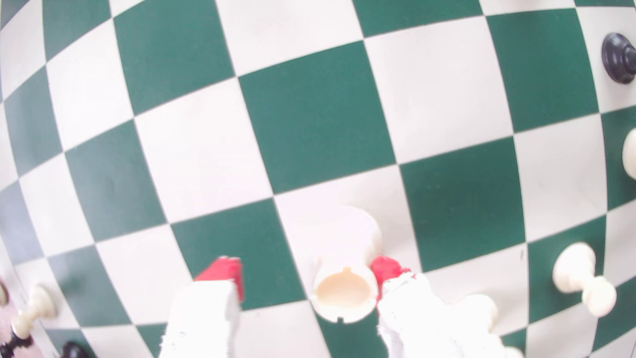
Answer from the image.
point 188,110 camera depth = 11.4 cm
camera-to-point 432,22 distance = 10.5 cm
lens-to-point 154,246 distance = 12.7 cm
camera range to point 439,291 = 12.7 cm
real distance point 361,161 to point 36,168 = 12.8 cm
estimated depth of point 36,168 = 12.1 cm
